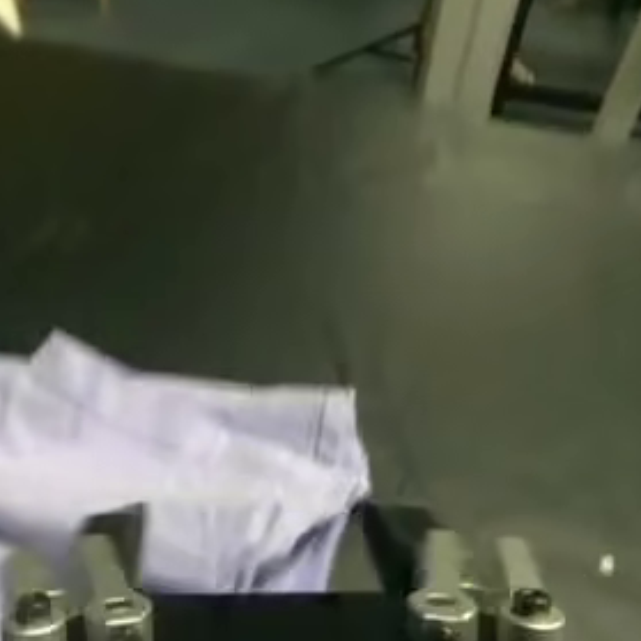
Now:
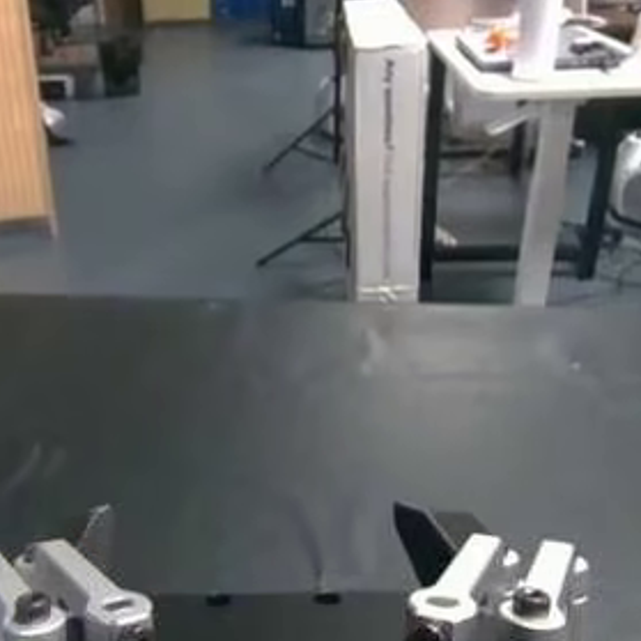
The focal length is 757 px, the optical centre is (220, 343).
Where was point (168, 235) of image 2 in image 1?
[226, 24]
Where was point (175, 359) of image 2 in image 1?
[221, 139]
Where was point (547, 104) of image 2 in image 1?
out of view
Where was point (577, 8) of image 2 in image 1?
out of view
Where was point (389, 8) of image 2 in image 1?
out of view
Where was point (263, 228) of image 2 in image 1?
[328, 32]
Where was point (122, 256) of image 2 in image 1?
[173, 39]
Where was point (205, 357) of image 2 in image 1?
[254, 141]
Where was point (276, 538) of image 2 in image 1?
[303, 343]
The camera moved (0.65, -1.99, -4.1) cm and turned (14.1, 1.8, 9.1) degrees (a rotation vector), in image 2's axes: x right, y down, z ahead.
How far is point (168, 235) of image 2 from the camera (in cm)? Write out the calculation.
Same point in image 1: (226, 24)
Lens distortion: small
Without the rotation = (226, 24) rotated by (-14.1, -1.8, -9.1) degrees = (170, 230)
Shift in y = 230 - 235 = -5 px, too small to triangulate
Depth by eye ≈ 284.6 cm
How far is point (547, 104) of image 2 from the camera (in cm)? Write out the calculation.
Same point in image 1: out of view, so can't triangulate
Depth by eye ≈ 132.2 cm
